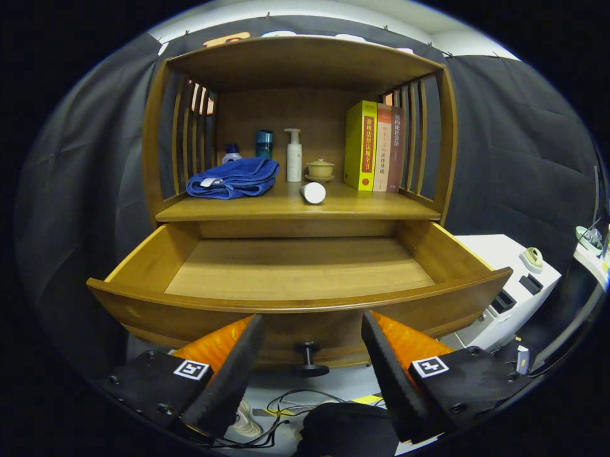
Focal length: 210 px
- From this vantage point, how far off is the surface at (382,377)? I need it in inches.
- The depth is 2.9 inches.
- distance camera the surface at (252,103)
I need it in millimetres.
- I'd say 542 millimetres.
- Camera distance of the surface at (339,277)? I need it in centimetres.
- Roughly 37.4 centimetres from the viewpoint.
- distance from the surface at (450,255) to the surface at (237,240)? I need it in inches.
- They're about 18.5 inches apart.
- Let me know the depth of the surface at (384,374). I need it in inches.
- It's about 2.9 inches away.
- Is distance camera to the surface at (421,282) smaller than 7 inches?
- No
